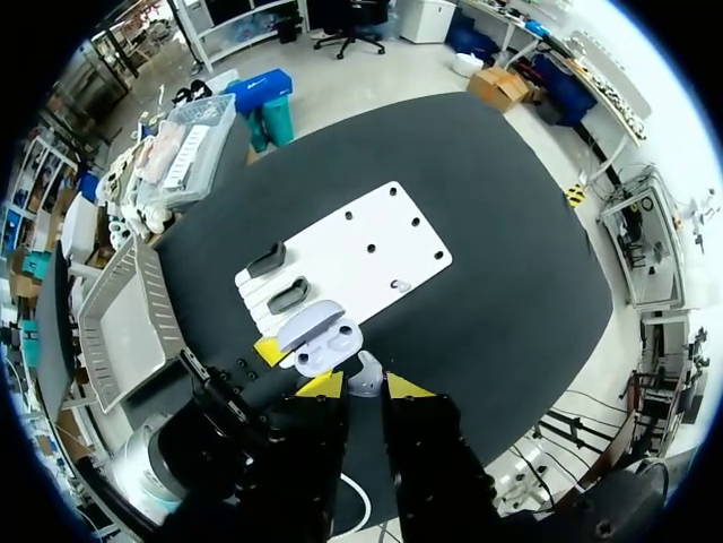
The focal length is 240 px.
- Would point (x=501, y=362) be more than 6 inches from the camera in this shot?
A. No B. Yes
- B
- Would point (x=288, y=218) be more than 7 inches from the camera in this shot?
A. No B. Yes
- B
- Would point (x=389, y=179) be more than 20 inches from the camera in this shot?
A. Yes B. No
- B
